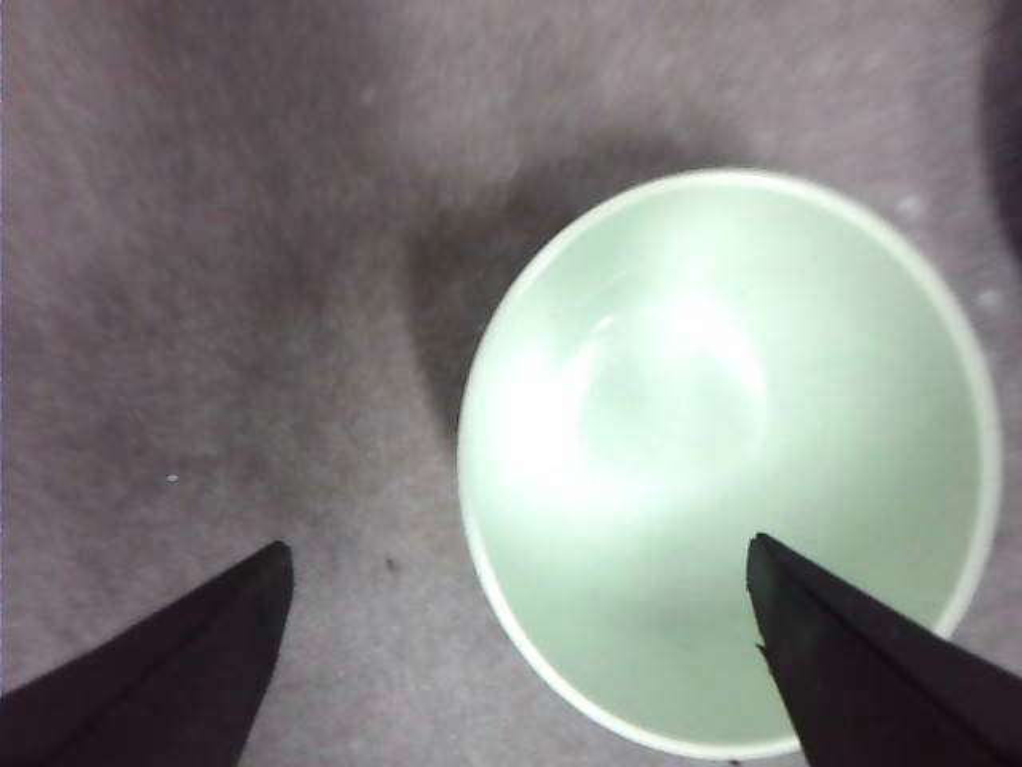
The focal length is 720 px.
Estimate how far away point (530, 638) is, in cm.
16.3
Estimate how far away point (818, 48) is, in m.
0.242
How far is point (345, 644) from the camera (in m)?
0.206
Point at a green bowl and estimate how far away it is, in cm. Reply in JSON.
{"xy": [725, 464], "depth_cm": 21.9}
